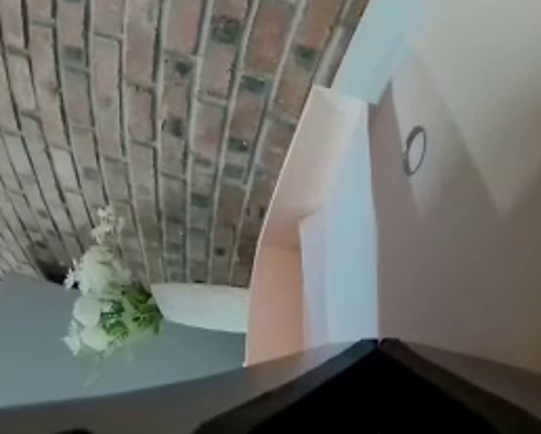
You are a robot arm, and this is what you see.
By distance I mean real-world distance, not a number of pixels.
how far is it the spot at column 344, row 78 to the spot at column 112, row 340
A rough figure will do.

470 mm

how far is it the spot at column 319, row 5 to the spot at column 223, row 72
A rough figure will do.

172 mm

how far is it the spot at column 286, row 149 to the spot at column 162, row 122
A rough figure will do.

216 mm

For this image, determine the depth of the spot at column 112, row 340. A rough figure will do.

439 mm

